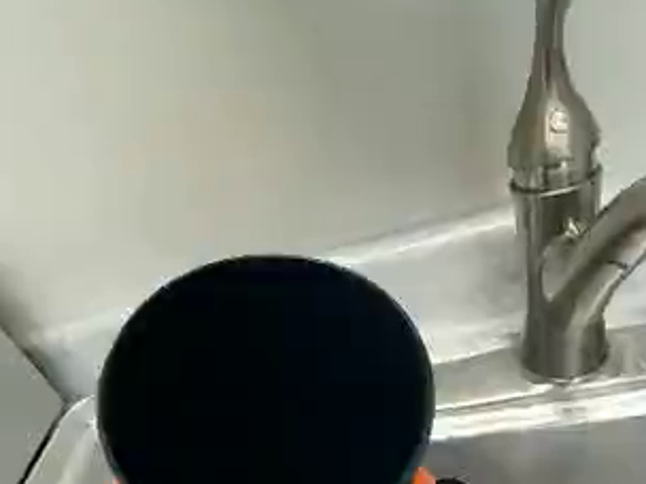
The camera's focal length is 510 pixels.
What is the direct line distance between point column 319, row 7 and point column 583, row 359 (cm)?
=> 30.3 centimeters.
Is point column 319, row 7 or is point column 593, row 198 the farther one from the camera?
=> Point column 319, row 7.
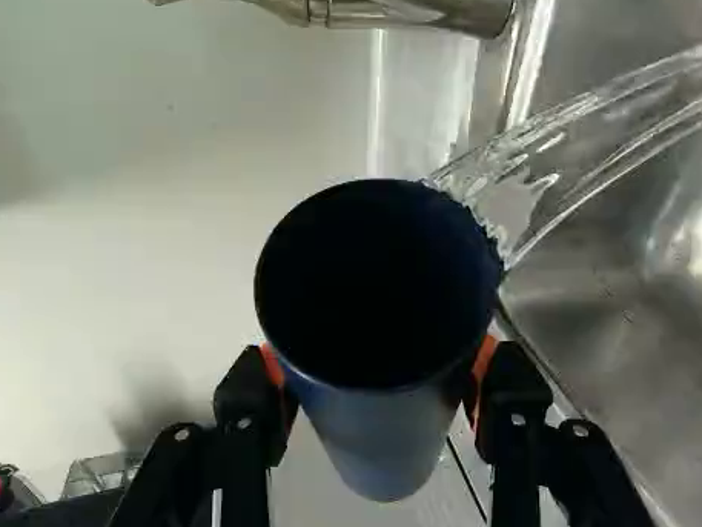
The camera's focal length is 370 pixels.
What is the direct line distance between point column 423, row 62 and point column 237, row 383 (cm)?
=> 37.8 centimeters.
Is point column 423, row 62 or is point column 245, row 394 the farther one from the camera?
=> Point column 423, row 62.
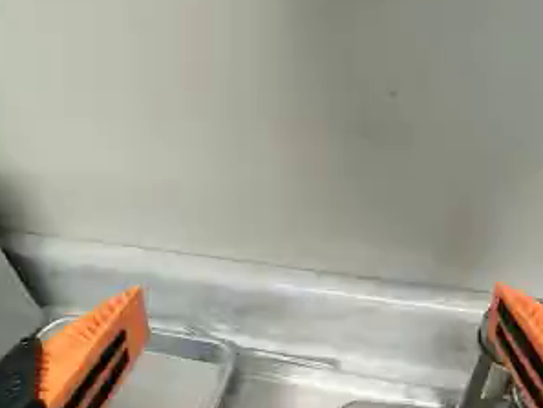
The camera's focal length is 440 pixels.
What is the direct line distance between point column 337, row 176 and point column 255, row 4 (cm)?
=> 15.4 centimeters.
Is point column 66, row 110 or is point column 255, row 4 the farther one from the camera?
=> Point column 66, row 110.
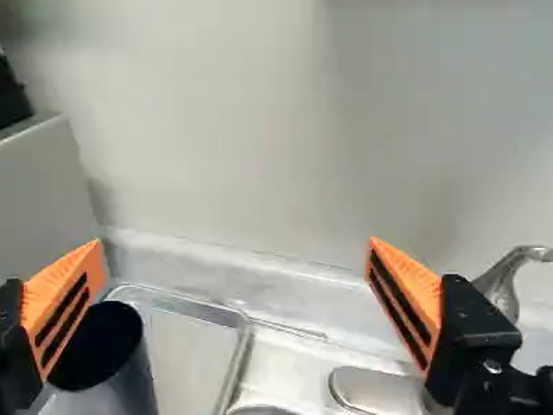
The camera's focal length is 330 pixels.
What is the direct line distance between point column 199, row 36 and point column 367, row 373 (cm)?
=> 47.1 centimeters.
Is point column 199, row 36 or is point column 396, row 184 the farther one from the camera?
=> Point column 396, row 184.
